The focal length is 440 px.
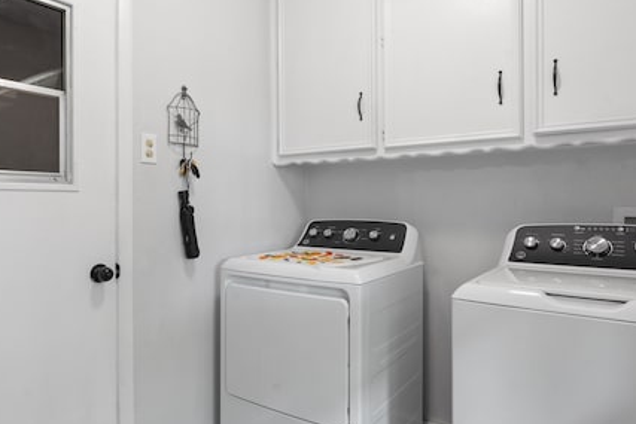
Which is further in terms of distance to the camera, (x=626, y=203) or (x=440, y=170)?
(x=440, y=170)

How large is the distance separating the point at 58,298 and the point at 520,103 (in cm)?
172

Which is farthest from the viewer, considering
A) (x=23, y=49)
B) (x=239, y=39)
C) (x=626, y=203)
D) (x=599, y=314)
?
(x=239, y=39)

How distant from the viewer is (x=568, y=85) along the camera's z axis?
1.51 metres

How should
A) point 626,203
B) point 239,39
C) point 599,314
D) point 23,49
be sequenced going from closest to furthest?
1. point 599,314
2. point 23,49
3. point 626,203
4. point 239,39

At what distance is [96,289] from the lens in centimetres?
148

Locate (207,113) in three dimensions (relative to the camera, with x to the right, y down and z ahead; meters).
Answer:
(-0.48, -0.42, 1.91)

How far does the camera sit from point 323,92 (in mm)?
2056

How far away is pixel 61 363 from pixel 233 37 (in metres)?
1.51

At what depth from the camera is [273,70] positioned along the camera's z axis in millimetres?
2227

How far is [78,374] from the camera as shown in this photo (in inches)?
56.1

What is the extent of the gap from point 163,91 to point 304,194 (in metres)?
1.03

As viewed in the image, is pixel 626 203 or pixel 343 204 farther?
pixel 343 204

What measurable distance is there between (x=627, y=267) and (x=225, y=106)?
167 cm

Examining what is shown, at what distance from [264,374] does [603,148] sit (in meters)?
1.61

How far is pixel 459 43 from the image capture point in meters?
1.71

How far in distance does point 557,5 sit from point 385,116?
71 centimetres

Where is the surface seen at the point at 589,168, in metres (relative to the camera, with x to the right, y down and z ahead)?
(1.09, -0.17, 1.79)

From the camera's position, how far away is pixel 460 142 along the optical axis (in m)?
1.72

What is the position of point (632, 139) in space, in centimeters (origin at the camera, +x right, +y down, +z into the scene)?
(102, -23, 145)

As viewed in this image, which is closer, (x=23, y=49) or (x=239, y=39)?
(x=23, y=49)

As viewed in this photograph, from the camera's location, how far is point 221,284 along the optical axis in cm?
189

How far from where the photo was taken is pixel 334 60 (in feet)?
6.63
